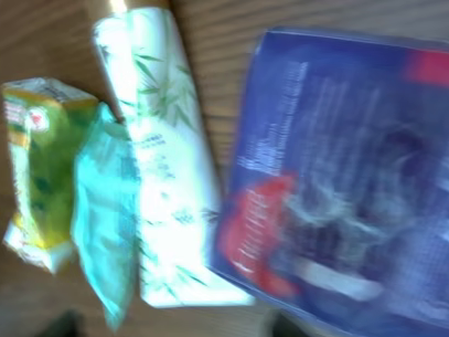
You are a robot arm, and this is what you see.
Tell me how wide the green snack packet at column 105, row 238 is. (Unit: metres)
0.038 m
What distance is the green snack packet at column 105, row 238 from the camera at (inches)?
8.8 in
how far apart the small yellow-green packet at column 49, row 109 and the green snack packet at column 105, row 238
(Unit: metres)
0.088 m
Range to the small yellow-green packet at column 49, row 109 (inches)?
8.8 in
